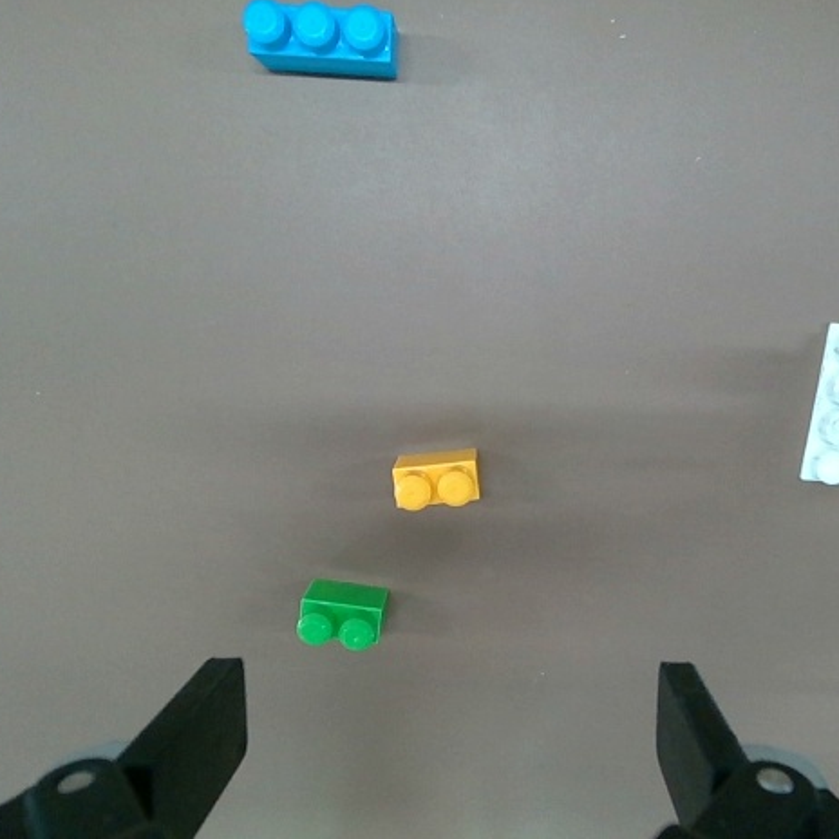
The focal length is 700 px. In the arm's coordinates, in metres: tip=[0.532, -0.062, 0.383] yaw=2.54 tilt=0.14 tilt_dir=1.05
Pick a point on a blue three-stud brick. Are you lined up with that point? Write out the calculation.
Blue three-stud brick: pixel (295, 38)
Where the gripper would land: (480, 381)
Error right in the image ≈ -0.116 m
Error up in the image ≈ 0.236 m
Image right, in the arm's axes = (cos(yaw), sin(yaw)) = (cos(2.54), sin(2.54)) = (-0.824, 0.566)
Image up, in the arm's axes = (-sin(yaw), cos(yaw)) = (-0.566, -0.824)
Move = error right × image right + error up × image up = -0.116 × (-0.824, 0.566) + 0.236 × (-0.566, -0.824) = (-0.038, -0.260) m
Target = tip + move = (0.532, -0.062) + (-0.038, -0.260) = (0.494, -0.322) m
Length of the move = √((-0.038)² + (-0.260)²) = 0.263 m
Lined up (within 0.02 m)? 0.263 ≥ 0.02, so no
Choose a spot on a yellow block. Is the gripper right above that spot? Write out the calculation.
Yellow block: pixel (427, 478)
Where the gripper would land: (480, 381)
Error right in the image ≈ -0.039 m
Error up in the image ≈ -0.062 m
Image right, in the arm's axes = (cos(yaw), sin(yaw)) = (cos(2.54), sin(2.54)) = (-0.824, 0.566)
Image up, in the arm's axes = (-sin(yaw), cos(yaw)) = (-0.566, -0.824)
Move = error right × image right + error up × image up = -0.039 × (-0.824, 0.566) + (-0.062) × (-0.566, -0.824) = (0.067, 0.029) m
Target = tip + move = (0.532, -0.062) + (0.067, 0.029) = (0.599, -0.033) m
Length of the move = √(0.067² + 0.029²) = 0.073 m
Lined up (within 0.02 m)? 0.073 ≥ 0.02, so no
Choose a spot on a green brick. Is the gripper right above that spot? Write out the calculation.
Green brick: pixel (346, 612)
Where the gripper would land: (480, 381)
Error right in the image ≈ -0.105 m
Error up in the image ≈ -0.168 m
Image right, in the arm's axes = (cos(yaw), sin(yaw)) = (cos(2.54), sin(2.54)) = (-0.824, 0.566)
Image up, in the arm's axes = (-sin(yaw), cos(yaw)) = (-0.566, -0.824)
Move = error right × image right + error up × image up = -0.105 × (-0.824, 0.566) + (-0.168) × (-0.566, -0.824) = (0.182, 0.079) m
Target = tip + move = (0.532, -0.062) + (0.182, 0.079) = (0.714, 0.017) m
Length of the move = √(0.182² + 0.079²) = 0.198 m
Lined up (within 0.02 m)? 0.198 ≥ 0.02, so no
